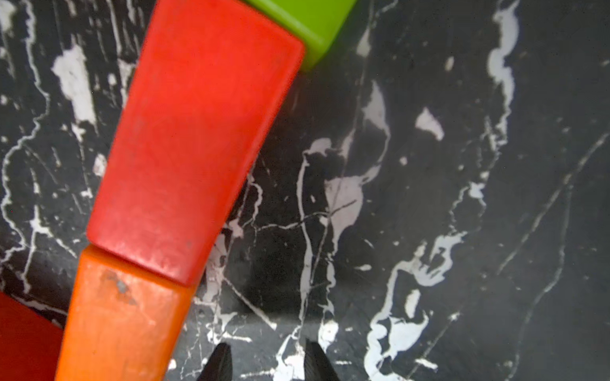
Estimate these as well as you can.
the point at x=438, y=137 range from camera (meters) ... 0.095
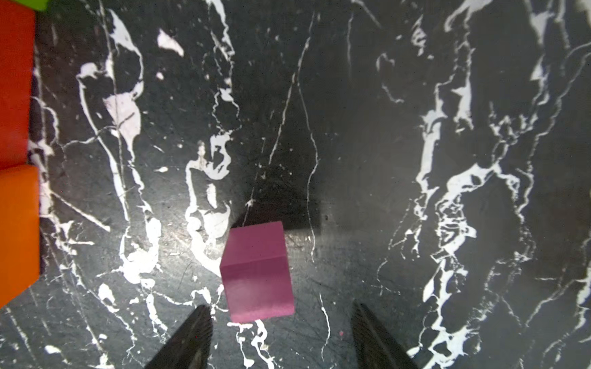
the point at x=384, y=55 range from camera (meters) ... 0.105
